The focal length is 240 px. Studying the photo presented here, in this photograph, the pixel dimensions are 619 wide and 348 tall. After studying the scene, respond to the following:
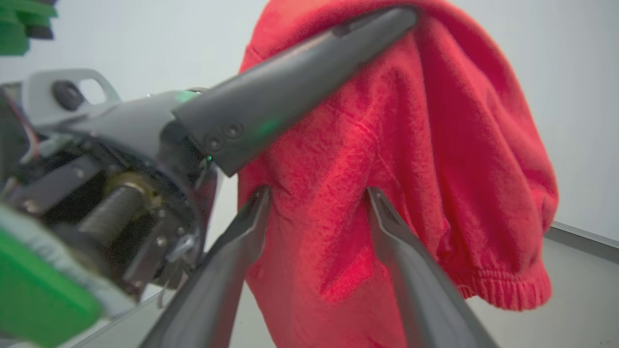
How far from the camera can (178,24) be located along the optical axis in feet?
1.73

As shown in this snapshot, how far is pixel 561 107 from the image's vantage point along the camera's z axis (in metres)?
0.50

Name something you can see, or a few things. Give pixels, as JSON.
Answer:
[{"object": "ribbed cuff", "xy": [503, 290]}]

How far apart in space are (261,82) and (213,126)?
0.02 metres

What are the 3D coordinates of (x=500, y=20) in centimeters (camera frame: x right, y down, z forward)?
(44.0, -35.0, 51.8)

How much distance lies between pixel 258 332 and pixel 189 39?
72.6 cm

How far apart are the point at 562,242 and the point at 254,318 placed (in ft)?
2.87

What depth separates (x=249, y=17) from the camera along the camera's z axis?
58.0cm

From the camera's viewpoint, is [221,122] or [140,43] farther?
[140,43]

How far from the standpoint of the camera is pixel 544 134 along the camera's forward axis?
21.36 inches

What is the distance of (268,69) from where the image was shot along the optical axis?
0.08 metres

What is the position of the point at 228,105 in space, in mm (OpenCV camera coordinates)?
(-27, -23, 80)

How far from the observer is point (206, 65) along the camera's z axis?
1.856 feet

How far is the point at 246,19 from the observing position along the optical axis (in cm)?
57.8

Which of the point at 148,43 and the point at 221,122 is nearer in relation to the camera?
the point at 221,122

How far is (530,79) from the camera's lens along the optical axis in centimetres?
52.2

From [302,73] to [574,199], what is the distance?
0.81 metres
